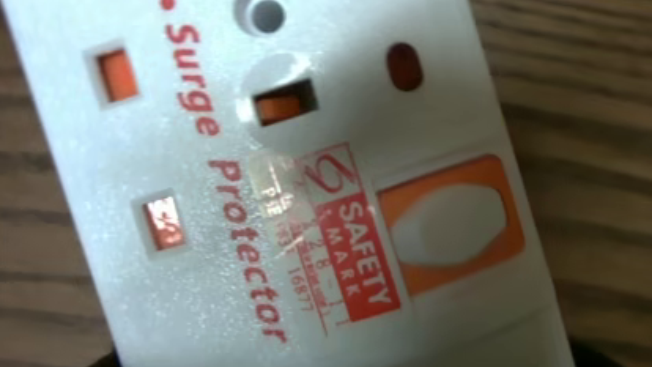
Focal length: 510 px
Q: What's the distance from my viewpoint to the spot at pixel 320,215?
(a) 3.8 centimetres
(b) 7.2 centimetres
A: b
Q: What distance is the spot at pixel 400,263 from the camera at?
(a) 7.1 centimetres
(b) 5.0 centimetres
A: a
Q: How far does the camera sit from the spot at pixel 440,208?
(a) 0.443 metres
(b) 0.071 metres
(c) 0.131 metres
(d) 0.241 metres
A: b
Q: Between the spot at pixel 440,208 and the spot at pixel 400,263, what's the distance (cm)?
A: 1.0 centimetres
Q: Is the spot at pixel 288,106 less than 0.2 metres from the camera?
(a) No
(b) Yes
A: b
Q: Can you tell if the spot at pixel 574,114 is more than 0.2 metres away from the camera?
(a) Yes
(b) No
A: b
